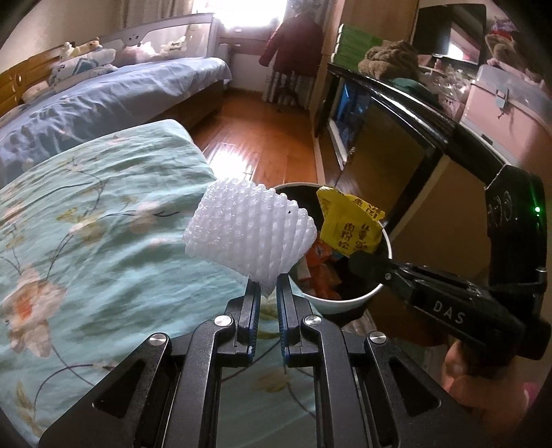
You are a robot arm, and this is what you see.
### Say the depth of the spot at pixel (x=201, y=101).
121.9 cm

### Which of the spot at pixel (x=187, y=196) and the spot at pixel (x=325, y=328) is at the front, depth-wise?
The spot at pixel (x=325, y=328)

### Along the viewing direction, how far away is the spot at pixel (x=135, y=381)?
4.5 cm

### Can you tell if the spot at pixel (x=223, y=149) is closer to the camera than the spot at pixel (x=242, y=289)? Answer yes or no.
No

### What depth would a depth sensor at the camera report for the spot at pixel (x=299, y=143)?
146.3 cm

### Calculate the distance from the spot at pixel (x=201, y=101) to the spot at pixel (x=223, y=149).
41.3 cm

